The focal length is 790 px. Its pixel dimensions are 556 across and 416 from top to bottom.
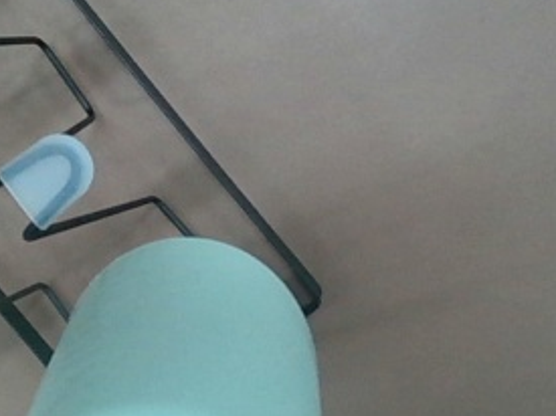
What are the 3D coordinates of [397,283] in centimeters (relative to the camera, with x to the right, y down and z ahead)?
(5.5, 3.5, 36.7)

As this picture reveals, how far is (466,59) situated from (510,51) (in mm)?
19

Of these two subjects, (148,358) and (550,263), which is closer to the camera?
(148,358)

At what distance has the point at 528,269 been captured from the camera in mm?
360

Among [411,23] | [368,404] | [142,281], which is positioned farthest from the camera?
[368,404]

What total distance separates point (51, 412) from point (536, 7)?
0.909ft

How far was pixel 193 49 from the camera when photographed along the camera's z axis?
1.152 feet

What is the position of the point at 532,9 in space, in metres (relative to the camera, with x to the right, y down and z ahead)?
(0.106, -0.083, 0.336)

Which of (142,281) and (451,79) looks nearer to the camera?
(142,281)

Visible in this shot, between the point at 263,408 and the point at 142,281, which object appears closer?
the point at 263,408

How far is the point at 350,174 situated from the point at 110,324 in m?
0.210

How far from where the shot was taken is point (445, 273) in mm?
364

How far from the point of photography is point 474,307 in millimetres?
366

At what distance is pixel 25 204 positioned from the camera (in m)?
0.216

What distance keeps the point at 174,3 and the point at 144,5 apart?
0.046 feet

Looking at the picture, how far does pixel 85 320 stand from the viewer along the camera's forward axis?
17.4 cm

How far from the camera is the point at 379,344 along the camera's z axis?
374 mm

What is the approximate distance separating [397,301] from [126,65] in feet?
0.544

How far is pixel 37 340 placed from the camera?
0.381m

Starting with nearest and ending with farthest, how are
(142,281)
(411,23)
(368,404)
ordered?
(142,281) → (411,23) → (368,404)

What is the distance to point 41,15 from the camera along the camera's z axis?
1.155 feet

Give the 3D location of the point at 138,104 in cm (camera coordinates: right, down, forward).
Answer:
(-6.4, -4.8, 35.7)

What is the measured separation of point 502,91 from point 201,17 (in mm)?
135
